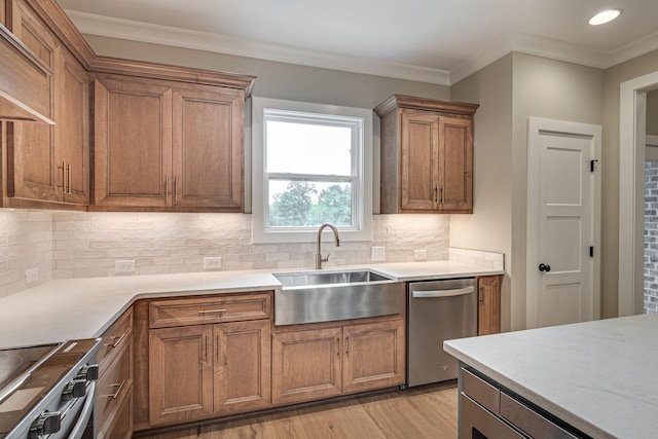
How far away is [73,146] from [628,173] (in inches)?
163

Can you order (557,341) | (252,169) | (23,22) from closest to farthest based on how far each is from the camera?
(557,341) → (23,22) → (252,169)

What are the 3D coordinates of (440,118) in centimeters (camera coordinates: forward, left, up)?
(323, -100, 90)

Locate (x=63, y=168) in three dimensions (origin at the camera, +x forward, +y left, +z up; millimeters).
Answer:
(2000, 1471, 284)

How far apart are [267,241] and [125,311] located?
4.13 feet

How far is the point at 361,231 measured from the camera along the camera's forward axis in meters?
3.32

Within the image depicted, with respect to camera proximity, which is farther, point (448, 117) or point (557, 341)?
point (448, 117)

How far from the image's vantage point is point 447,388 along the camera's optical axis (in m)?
2.88

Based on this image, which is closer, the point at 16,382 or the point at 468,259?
the point at 16,382

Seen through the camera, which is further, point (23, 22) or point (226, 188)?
point (226, 188)

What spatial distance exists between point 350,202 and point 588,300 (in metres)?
2.28

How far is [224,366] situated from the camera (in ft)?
7.65

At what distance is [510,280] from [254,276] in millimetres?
2049

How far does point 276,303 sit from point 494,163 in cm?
217

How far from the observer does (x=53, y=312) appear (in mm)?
1751

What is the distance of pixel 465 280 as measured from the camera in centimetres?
291

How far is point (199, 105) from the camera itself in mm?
2576

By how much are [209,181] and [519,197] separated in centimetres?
244

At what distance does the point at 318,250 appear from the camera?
308 centimetres

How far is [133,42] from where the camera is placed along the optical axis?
2738 mm

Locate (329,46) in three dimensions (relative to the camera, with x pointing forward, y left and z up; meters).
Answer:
(3.06, 0.00, 1.46)

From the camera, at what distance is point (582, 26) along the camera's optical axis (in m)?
2.75

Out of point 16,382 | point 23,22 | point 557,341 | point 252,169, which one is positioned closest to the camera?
point 16,382
